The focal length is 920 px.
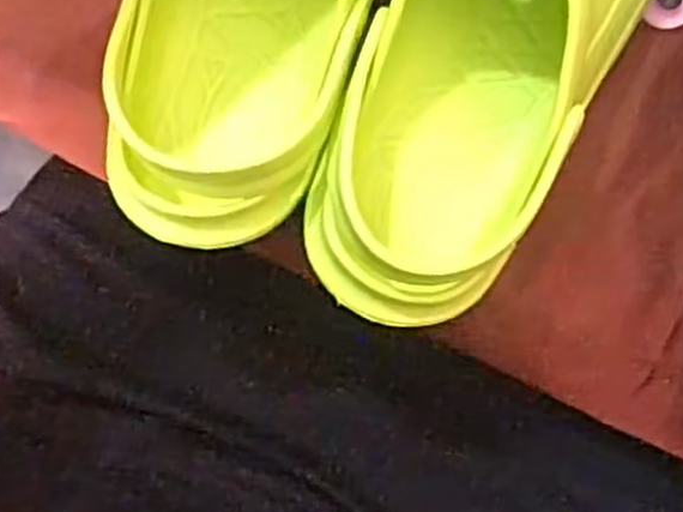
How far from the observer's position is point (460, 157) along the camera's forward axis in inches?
15.90

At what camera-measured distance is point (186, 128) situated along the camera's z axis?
0.404 m

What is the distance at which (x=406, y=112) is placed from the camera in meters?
0.401

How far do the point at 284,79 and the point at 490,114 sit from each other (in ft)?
0.305

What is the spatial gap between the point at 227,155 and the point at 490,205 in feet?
0.385

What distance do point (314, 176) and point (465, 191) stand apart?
0.071 metres

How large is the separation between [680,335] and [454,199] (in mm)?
118

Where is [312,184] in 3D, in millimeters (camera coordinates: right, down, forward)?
(-12, -30, 376)

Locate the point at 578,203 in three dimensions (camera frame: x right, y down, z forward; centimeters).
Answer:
(10.9, -2.5, 41.9)

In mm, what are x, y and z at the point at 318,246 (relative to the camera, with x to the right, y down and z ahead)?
(-9, -4, 372)

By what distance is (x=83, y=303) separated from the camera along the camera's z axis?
0.458 meters

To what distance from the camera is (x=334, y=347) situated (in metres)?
0.446

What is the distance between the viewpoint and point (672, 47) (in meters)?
0.423

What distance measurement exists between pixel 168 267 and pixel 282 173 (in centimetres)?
12.0

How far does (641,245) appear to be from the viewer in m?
0.415

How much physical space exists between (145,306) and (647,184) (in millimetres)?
245

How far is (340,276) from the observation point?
0.367m

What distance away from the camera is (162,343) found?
44.8 centimetres
